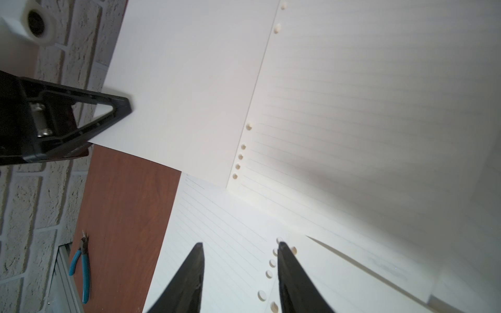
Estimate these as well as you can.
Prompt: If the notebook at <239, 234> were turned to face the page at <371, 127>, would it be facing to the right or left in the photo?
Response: right

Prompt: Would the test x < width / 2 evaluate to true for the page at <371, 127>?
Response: no

